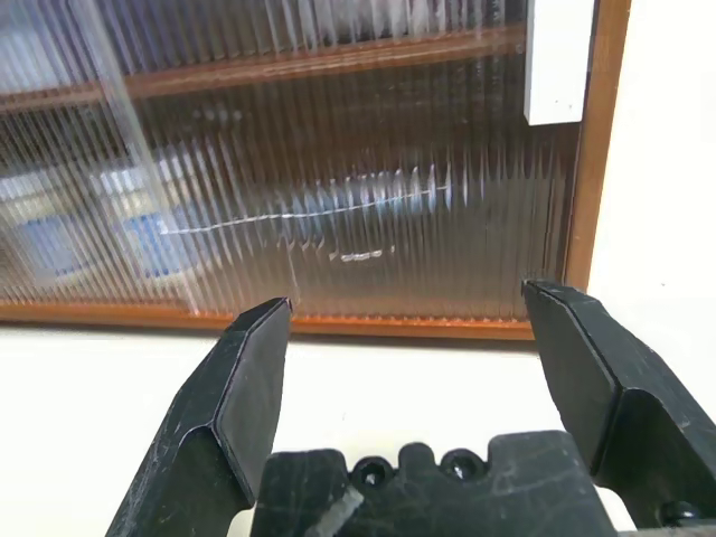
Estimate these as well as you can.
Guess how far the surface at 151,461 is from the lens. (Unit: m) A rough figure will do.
Looks like 0.06m.
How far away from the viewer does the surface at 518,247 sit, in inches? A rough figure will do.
Estimated at 8in.
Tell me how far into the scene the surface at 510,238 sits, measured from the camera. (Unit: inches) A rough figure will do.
Maybe 8in.
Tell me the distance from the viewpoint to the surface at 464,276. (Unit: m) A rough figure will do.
Depth: 0.23m.
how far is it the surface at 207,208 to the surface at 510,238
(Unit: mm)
Just about 160mm.
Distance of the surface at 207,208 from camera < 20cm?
nope
